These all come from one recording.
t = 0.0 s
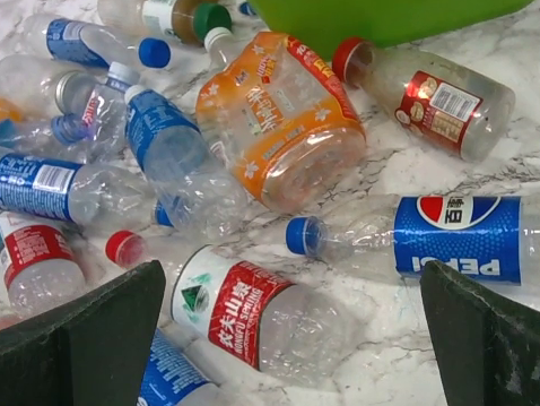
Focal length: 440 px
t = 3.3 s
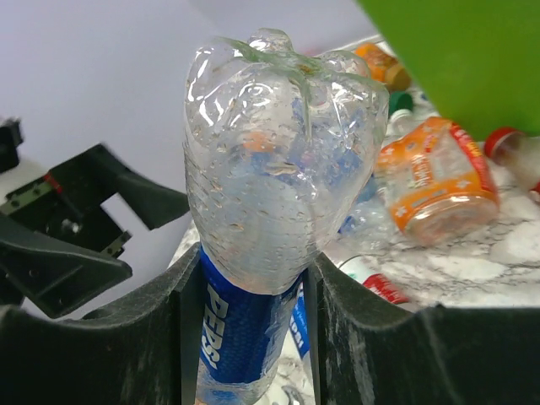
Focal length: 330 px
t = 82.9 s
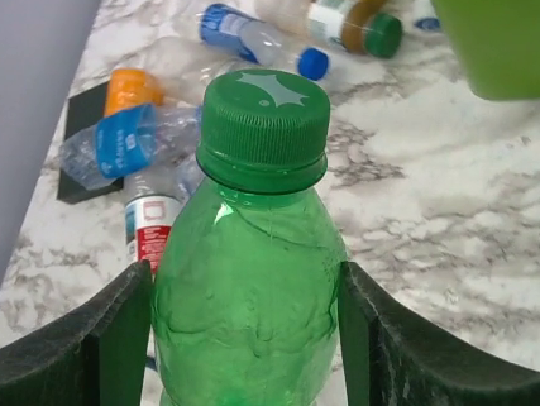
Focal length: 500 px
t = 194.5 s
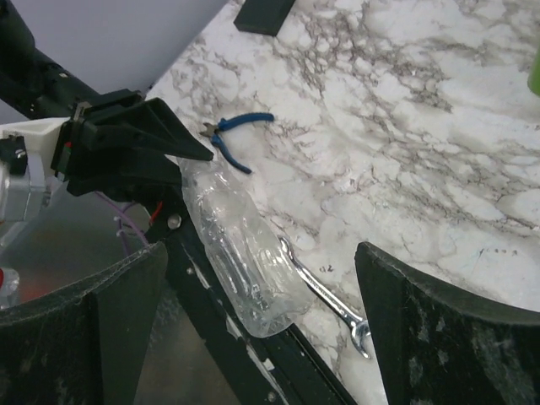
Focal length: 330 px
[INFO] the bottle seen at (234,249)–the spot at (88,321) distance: 194 mm
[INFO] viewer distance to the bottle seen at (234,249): 278 mm
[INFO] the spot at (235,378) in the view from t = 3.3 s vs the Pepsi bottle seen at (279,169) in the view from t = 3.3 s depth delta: 56 mm
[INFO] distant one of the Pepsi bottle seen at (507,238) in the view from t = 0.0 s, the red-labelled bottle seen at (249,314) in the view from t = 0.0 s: The red-labelled bottle
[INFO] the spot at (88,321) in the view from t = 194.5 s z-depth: 85 mm
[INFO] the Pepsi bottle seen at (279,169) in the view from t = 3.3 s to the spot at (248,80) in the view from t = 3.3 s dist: 24 mm
